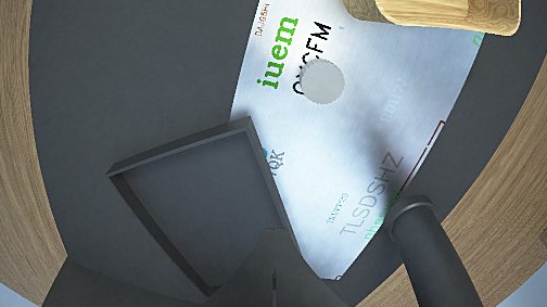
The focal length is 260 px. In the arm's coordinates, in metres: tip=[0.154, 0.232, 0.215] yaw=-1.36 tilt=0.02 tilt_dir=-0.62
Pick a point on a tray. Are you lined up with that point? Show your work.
Tray: pixel (204, 200)
Where the gripper would land: (272, 89)
Offset right in the picture: about -0.093 m
Offset up in the picture: about -0.148 m
Picture right, in the arm's axes = (cos(yaw), sin(yaw)) = (cos(-1.36), sin(-1.36)) = (0.209, -0.978)
Picture up, in the arm's axes = (-sin(yaw), cos(yaw)) = (0.978, 0.209)
Move = offset right * picture right + offset up * picture up = -0.093 * (0.209, -0.978) + (-0.148) * (0.978, 0.209) = (-0.164, 0.060) m
Goal = tip + move = (0.154, 0.232) + (-0.164, 0.060) = (-0.010, 0.292) m
Length of the move = sqrt((-0.164)^2 + 0.060^2) = 0.175 m
Lined up (within 0.02 m)? 0.175 >= 0.02, so no
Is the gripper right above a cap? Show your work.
Cap: pixel (321, 81)
Where the gripper would land: (272, 89)
Offset right in the picture: about 0.047 m
Offset up in the picture: about 0.015 m
Picture right, in the arm's axes = (cos(yaw), sin(yaw)) = (cos(-1.36), sin(-1.36)) = (0.209, -0.978)
Picture up, in the arm's axes = (-sin(yaw), cos(yaw)) = (0.978, 0.209)
Move = offset right * picture right + offset up * picture up = 0.047 * (0.209, -0.978) + 0.015 * (0.978, 0.209) = (0.024, -0.043) m
Goal = tip + move = (0.154, 0.232) + (0.024, -0.043) = (0.178, 0.189) m
Length of the move = sqrt(0.024^2 + (-0.043)^2) = 0.049 m
Lined up (within 0.02 m)? 0.049 >= 0.02, so no
